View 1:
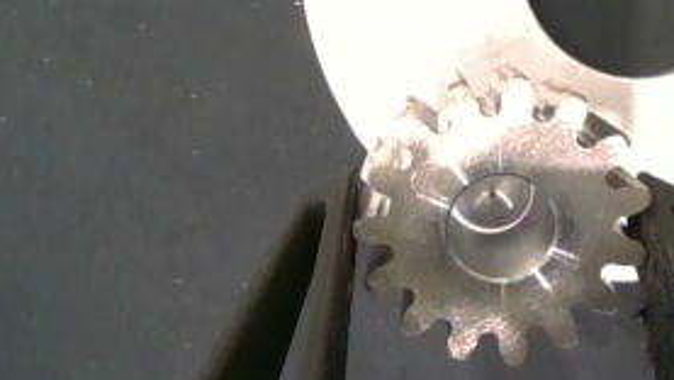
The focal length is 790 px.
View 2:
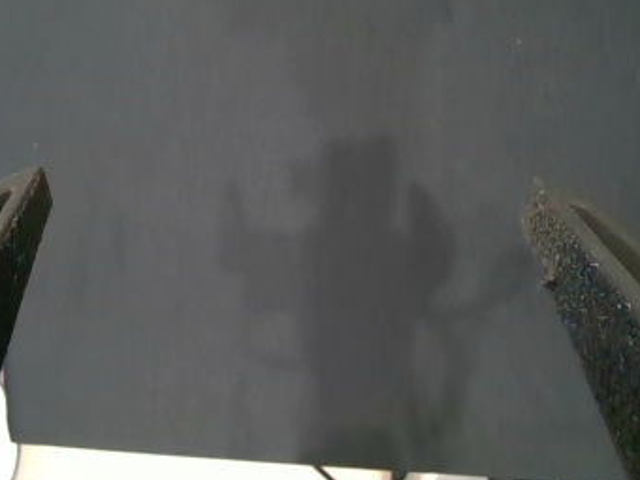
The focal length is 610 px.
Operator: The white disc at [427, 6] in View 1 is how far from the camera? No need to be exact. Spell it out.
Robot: Sixteen centimetres
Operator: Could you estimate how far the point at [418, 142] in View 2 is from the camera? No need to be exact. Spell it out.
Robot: Thirty-five centimetres
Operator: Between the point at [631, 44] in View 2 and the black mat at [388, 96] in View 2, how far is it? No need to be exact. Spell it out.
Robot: Thirteen centimetres
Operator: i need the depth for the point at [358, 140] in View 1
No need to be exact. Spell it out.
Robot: Seventeen centimetres
